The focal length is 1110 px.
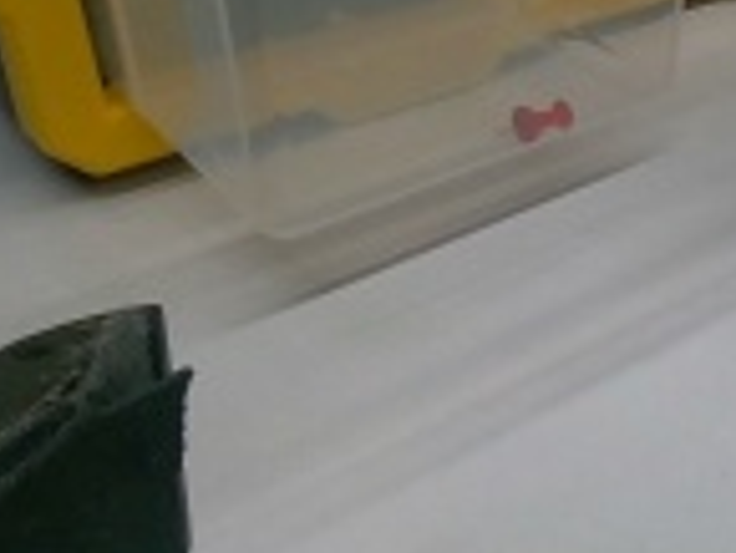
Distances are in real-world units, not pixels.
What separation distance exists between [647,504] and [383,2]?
111mm

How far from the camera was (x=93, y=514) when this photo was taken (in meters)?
0.08

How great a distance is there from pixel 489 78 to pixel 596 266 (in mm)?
52

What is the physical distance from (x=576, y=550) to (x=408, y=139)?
9.9 cm

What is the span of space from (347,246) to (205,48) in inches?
2.64

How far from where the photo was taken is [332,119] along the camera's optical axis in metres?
0.23

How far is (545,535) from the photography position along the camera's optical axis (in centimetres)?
19.5

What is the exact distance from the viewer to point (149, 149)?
0.968 feet

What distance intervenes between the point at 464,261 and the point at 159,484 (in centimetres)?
18.2

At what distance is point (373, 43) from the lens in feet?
0.75

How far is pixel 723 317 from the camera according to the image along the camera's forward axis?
239 mm

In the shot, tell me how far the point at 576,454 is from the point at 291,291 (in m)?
0.08

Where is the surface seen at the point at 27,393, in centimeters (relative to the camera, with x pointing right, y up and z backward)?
(-2.2, -0.8, -8.1)

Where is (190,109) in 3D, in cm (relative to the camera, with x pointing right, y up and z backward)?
(-3.6, 3.6, -24.8)

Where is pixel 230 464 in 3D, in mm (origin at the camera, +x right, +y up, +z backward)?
(-24, -36, -220)

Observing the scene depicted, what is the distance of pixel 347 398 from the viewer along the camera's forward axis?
0.758ft

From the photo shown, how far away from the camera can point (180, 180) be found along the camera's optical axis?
309 millimetres

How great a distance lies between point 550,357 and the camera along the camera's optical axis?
0.23 metres
